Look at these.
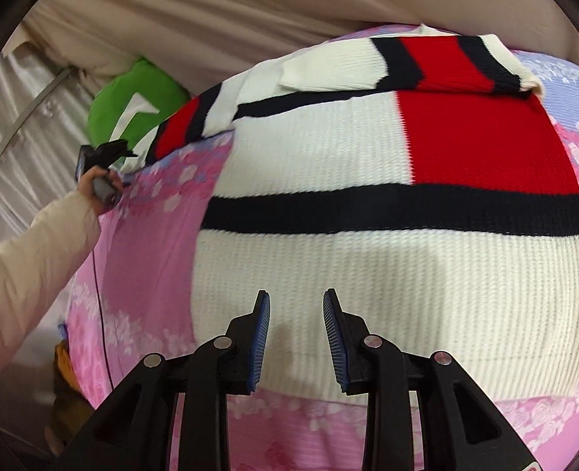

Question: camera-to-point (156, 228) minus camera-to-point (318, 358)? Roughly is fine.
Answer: In this image, point (156, 228) is behind point (318, 358) by roughly 15 cm.

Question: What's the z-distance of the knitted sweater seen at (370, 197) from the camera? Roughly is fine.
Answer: Along the camera's viewing axis, the knitted sweater seen at (370, 197) is 19 cm out.

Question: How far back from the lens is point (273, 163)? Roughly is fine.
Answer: Point (273, 163) is at a depth of 26 cm.

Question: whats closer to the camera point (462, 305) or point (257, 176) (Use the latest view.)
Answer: Between point (462, 305) and point (257, 176), the one more in the foreground is point (462, 305).

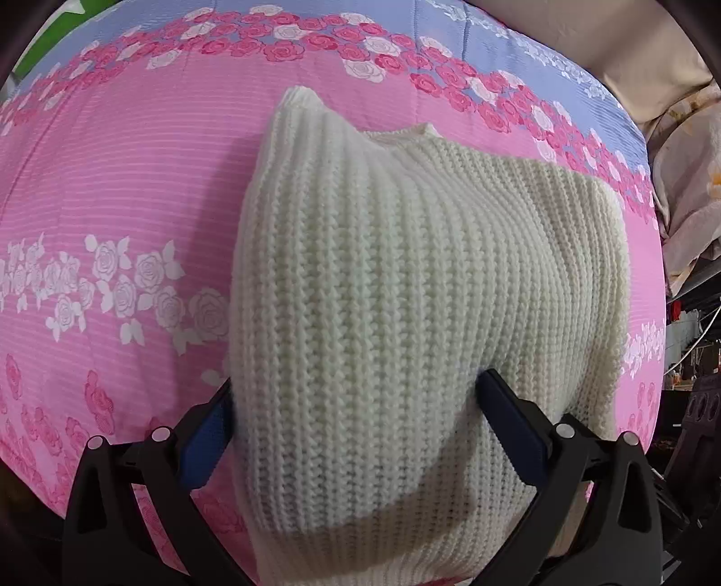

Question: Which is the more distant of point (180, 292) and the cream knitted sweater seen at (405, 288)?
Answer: Of point (180, 292) and the cream knitted sweater seen at (405, 288), the camera is farther from point (180, 292).

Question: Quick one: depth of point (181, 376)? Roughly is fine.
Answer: Point (181, 376) is at a depth of 12 cm.

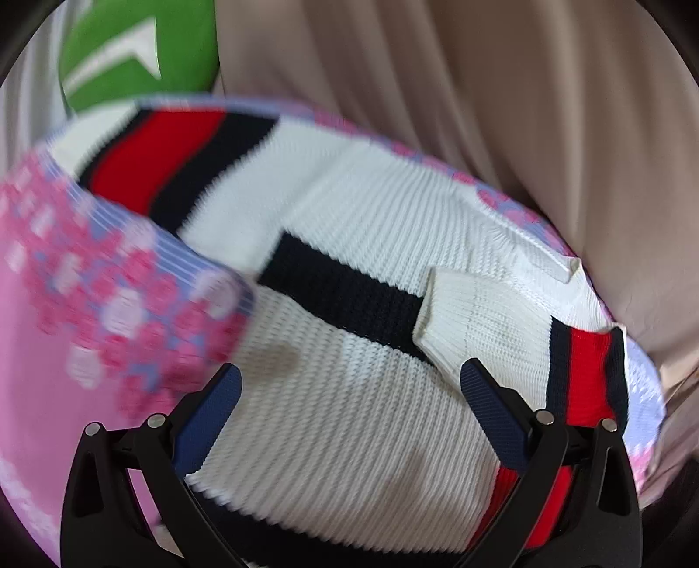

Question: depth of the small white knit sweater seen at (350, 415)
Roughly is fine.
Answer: From where the picture was taken, the small white knit sweater seen at (350, 415) is about 15 cm away.

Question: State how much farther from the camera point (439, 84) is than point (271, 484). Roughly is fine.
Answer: Seen from the camera, point (439, 84) lies further off than point (271, 484) by about 14 cm.

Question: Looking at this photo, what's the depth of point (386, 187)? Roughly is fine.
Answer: Seen from the camera, point (386, 187) lies at a depth of 24 cm.

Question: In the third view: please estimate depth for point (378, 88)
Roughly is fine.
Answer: The distance between the lens and point (378, 88) is 29 cm.

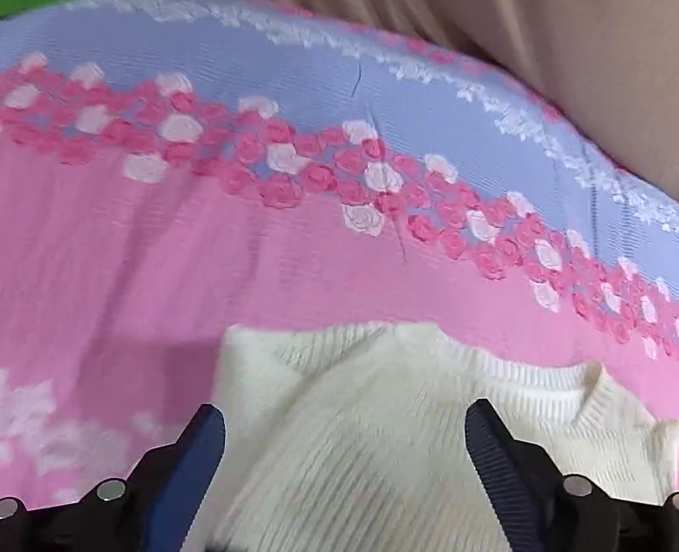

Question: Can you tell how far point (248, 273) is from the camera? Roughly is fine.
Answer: Point (248, 273) has a depth from the camera of 28 cm.

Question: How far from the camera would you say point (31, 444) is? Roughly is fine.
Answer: From where the picture was taken, point (31, 444) is about 18 cm away.

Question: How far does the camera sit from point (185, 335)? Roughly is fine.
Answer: In camera coordinates, point (185, 335) has a depth of 25 cm.

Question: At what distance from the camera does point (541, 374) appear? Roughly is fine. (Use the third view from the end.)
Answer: Point (541, 374) has a depth from the camera of 10 cm.

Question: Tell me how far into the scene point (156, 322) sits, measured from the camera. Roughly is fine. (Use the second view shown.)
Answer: The distance from the camera to point (156, 322) is 12 cm.

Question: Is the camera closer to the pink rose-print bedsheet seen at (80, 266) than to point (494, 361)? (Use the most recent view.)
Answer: Yes.

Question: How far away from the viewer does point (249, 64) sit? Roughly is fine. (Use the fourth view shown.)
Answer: The estimated depth of point (249, 64) from the camera is 39 cm.

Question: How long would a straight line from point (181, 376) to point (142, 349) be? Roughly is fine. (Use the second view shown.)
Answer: Taking depth into account, point (181, 376) and point (142, 349) are 3 cm apart.

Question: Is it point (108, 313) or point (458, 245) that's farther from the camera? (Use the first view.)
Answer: For point (108, 313) versus point (458, 245), the deeper object is point (108, 313).

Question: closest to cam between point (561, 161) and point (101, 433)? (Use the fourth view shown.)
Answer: Looking at point (561, 161) and point (101, 433), the camera sits closer to point (101, 433).

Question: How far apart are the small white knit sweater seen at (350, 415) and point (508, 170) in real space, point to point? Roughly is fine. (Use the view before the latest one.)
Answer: The direct distance between the small white knit sweater seen at (350, 415) and point (508, 170) works out to 37 cm.

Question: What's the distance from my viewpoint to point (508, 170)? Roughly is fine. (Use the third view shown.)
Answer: Point (508, 170) is at a depth of 31 cm.

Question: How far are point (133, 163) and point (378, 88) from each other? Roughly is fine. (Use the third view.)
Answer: From point (133, 163) to point (378, 88) it is 31 cm.

